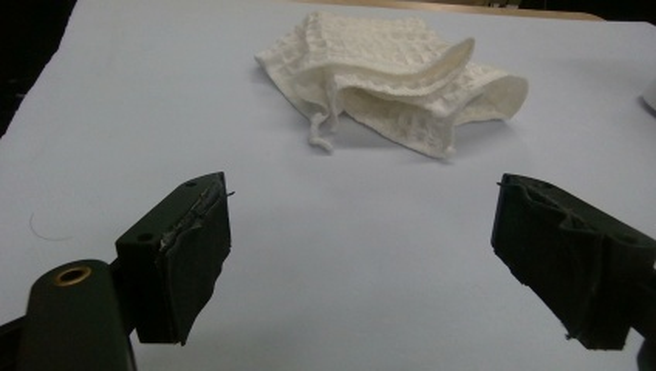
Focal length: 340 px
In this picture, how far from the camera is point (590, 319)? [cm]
about 6.7 cm
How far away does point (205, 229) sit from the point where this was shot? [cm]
about 8.1 cm
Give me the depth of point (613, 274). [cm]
about 6.4 cm
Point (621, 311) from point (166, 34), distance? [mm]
about 315 mm
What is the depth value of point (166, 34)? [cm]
about 27.1 cm
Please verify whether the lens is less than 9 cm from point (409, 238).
no
